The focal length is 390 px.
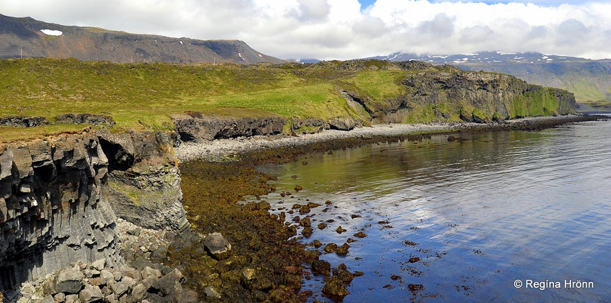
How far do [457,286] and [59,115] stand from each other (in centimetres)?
6991

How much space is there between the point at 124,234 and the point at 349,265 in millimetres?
16254

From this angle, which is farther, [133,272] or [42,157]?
[133,272]

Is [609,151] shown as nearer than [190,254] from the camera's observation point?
No

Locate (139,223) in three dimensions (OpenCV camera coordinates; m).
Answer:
(-12.51, 5.45, 29.70)

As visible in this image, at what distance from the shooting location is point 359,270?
90.3 feet

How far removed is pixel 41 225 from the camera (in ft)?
61.7

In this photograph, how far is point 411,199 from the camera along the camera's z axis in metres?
44.9

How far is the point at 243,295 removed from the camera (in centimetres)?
2333

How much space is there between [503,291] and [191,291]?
18.5 m

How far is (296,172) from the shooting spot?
62.7 m

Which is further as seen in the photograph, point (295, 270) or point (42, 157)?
point (295, 270)

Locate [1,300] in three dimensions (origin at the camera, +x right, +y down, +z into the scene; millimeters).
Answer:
(-11687, 5724, 15141)

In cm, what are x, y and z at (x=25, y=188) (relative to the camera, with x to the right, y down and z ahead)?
(-1206, 159, 1697)

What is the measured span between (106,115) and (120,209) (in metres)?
49.4

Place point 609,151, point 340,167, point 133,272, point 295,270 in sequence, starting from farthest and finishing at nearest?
1. point 609,151
2. point 340,167
3. point 295,270
4. point 133,272

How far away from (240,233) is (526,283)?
68.8 ft

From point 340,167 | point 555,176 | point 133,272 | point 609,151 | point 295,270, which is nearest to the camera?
point 133,272

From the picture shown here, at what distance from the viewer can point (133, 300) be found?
20.4m

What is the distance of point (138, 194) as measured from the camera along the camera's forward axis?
97.7ft

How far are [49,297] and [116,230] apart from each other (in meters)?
7.10

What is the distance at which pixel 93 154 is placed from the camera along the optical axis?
23469 mm

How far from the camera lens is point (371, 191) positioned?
49.0 m
